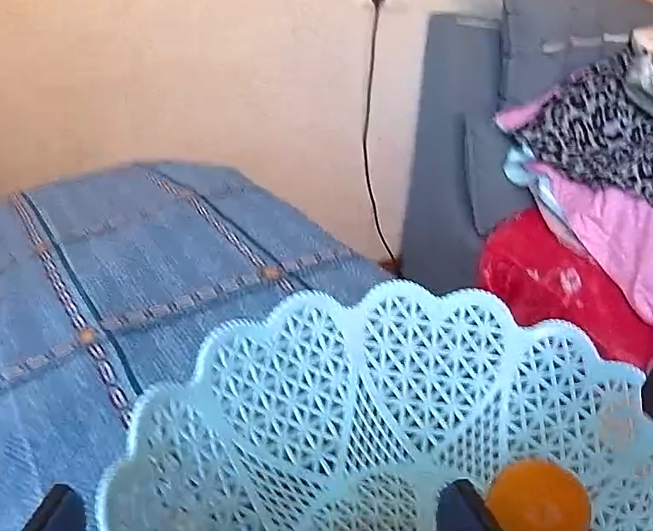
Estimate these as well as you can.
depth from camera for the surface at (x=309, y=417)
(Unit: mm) About 215 mm.
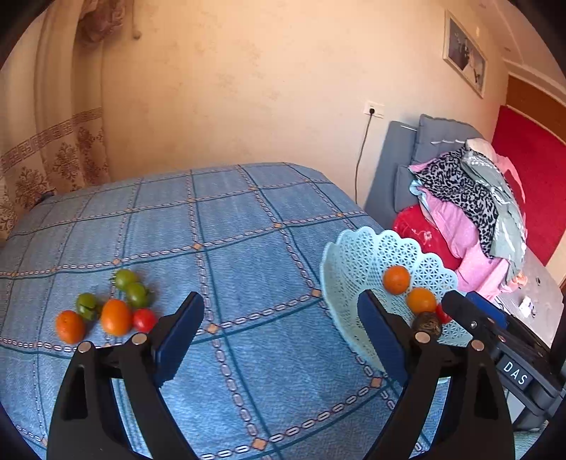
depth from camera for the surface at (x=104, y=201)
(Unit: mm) About 339 mm.
